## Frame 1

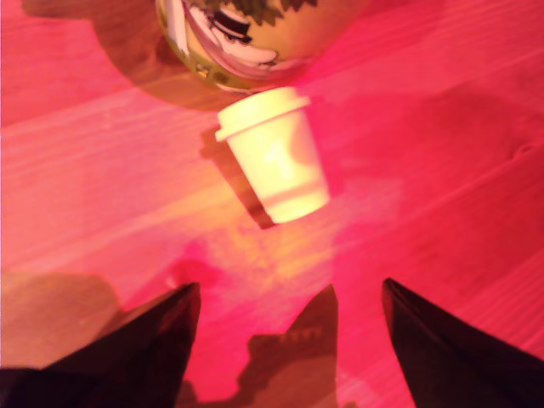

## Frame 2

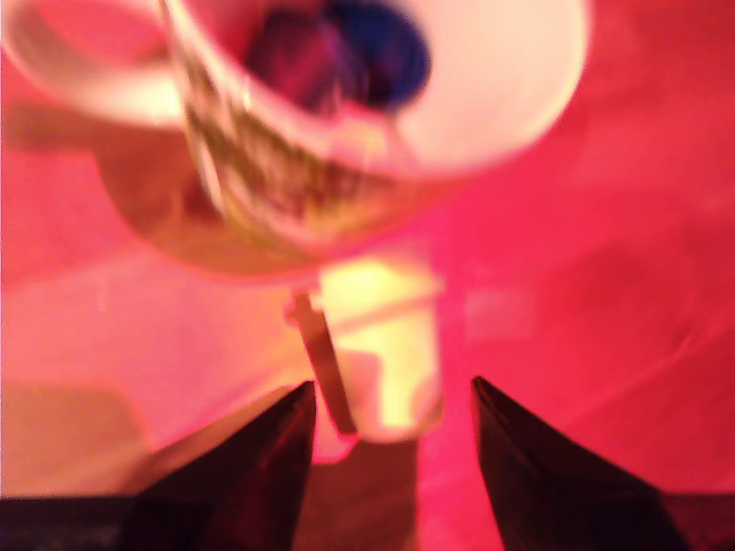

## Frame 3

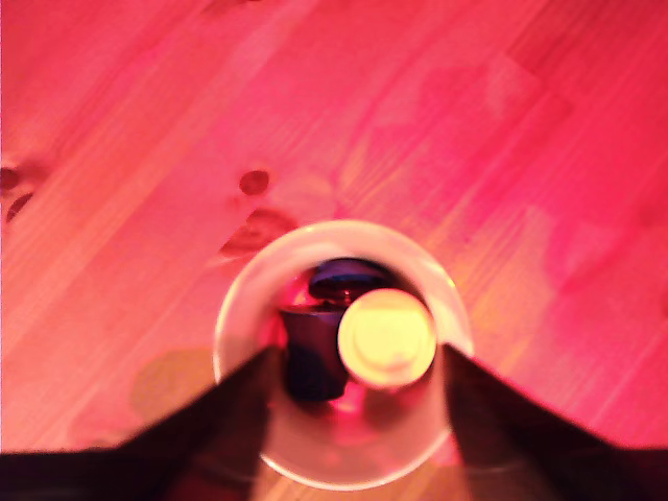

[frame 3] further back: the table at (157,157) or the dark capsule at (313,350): The table
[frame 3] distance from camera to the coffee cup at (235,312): 6.1 inches
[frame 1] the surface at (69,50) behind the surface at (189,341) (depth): 0.8 inches
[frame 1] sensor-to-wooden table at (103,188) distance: 5.4 inches
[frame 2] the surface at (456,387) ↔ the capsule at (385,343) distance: 1.1 inches
